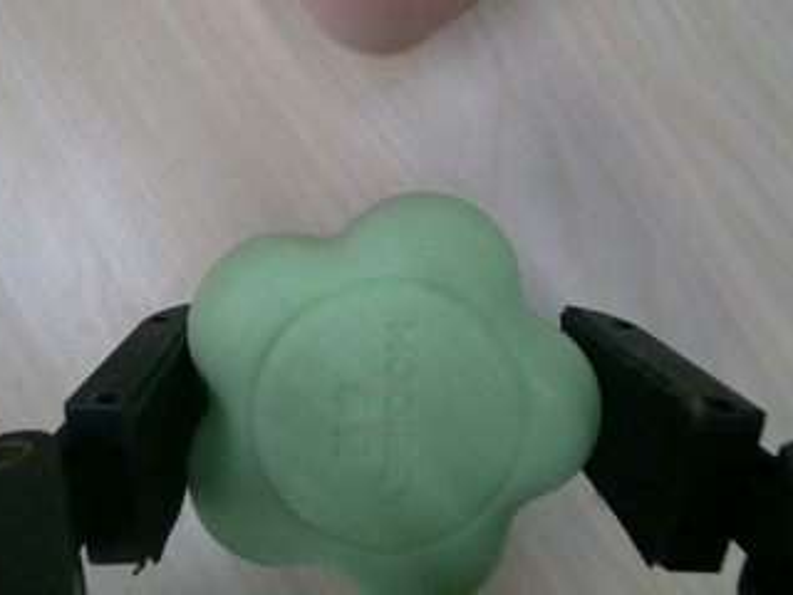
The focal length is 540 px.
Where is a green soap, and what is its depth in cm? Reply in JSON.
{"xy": [405, 415], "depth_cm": 6.5}
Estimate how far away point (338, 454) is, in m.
0.067
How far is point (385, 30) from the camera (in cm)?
13.9
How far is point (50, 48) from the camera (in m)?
0.153
